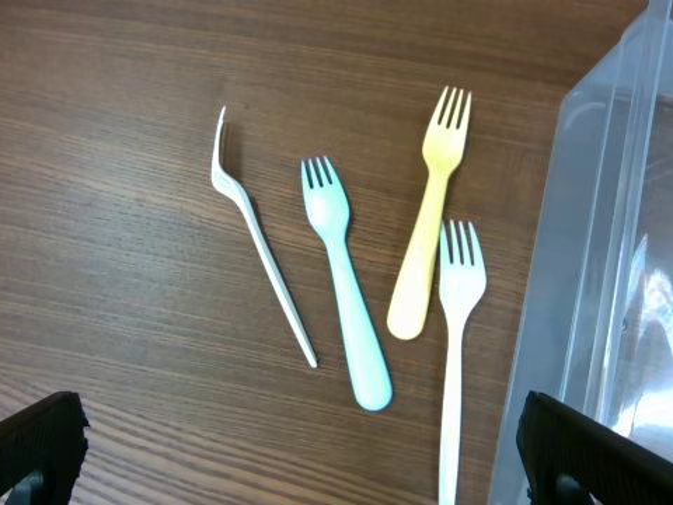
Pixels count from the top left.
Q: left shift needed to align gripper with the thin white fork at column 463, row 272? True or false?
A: False.
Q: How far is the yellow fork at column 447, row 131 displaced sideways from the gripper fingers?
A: Right 9.2 cm.
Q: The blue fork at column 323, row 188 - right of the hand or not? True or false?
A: True.
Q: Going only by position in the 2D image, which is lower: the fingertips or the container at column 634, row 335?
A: The fingertips.
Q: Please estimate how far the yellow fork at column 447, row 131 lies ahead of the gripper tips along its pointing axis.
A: Approximately 22.3 cm.
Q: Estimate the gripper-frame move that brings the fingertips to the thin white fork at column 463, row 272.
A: Right 9.3 cm, down 5.4 cm, forward 16.2 cm.
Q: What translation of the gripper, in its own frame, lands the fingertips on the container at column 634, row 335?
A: Right 19.8 cm, down 9.1 cm, forward 15.1 cm.
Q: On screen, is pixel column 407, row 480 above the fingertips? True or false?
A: False.
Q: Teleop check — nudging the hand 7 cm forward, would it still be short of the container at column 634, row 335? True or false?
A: True.
